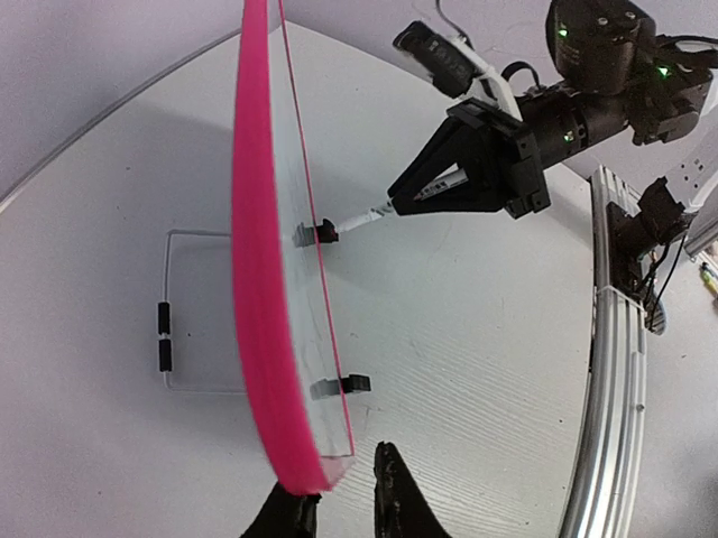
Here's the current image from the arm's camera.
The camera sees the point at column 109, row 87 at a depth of 16.7 in.
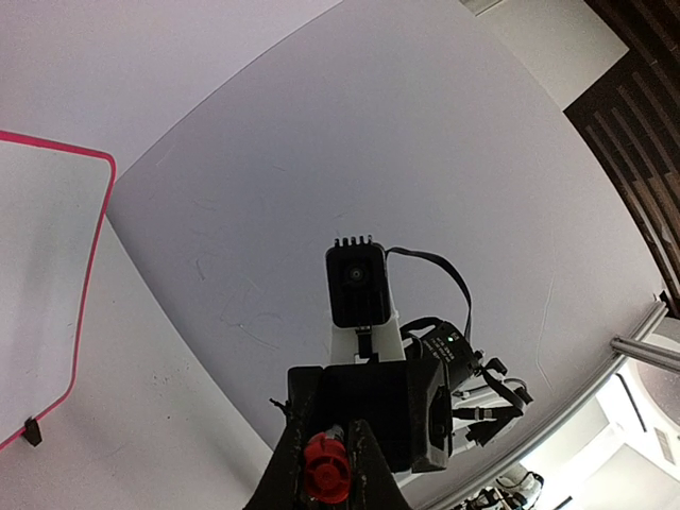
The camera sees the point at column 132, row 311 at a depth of 23.3 in.
